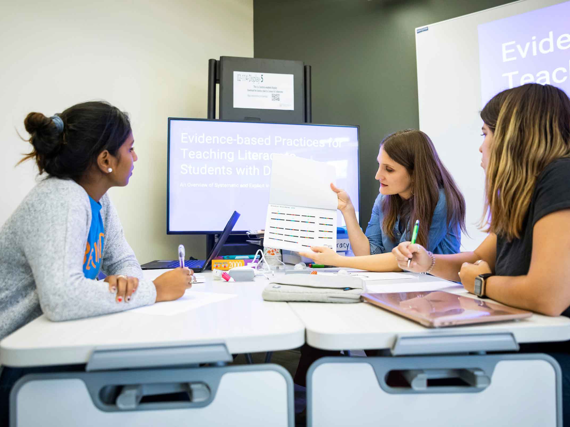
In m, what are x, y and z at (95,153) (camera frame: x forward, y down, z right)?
(1.21, -0.17, -0.54)

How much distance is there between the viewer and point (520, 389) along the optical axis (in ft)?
2.53

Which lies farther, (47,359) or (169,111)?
(169,111)

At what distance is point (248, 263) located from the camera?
187cm

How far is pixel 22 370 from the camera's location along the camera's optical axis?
3.16 ft

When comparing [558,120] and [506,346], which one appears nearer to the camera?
[506,346]

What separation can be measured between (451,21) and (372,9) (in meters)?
0.70

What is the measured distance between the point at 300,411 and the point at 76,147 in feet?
4.80

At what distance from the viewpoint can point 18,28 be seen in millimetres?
2217

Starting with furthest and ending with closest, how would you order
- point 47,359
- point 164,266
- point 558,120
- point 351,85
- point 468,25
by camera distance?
point 351,85 → point 468,25 → point 164,266 → point 558,120 → point 47,359

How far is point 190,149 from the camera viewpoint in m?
2.71

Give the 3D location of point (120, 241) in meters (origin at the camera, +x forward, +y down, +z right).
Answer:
(1.48, 0.10, -0.58)

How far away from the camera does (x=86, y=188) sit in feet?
4.13

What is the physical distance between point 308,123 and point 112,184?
1.77m

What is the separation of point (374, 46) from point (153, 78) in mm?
1625

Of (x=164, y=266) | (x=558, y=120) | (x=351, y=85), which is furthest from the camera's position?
(x=351, y=85)

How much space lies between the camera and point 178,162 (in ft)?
8.87

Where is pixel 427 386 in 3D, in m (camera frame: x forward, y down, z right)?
(0.86, 0.36, 0.30)

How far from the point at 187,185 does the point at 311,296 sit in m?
1.83

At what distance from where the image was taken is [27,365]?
717mm

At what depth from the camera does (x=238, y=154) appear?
277cm

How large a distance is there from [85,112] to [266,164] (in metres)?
1.67

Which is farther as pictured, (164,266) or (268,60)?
(268,60)
